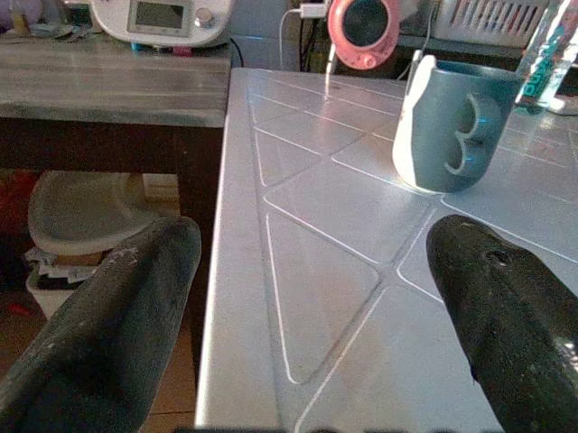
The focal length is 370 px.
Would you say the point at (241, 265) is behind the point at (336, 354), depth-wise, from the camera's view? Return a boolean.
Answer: True
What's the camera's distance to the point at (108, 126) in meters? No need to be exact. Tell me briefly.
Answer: The point at (108, 126) sits about 0.43 metres away.
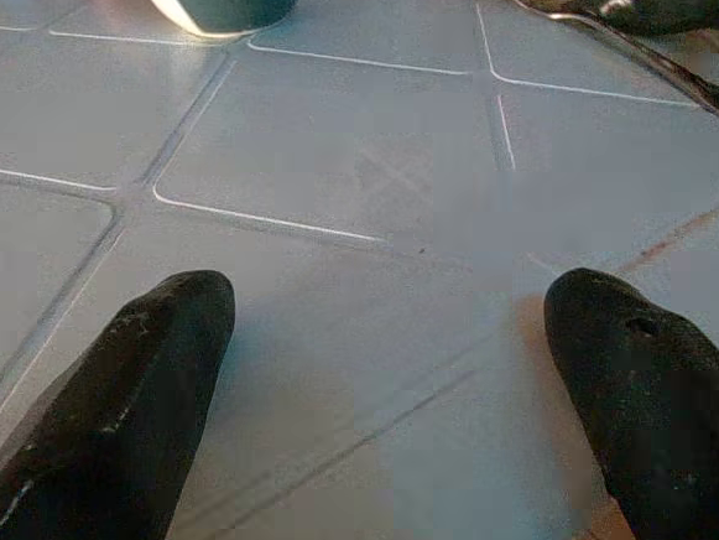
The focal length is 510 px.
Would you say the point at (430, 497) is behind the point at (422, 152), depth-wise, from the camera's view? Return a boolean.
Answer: False
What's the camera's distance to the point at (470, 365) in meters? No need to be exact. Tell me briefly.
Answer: The point at (470, 365) sits about 0.11 metres away.
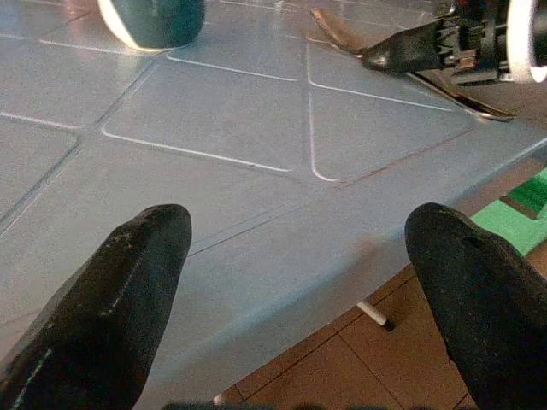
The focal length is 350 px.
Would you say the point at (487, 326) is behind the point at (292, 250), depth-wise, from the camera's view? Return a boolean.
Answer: False
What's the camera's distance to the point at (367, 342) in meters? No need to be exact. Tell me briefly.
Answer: The point at (367, 342) sits about 0.84 metres away.
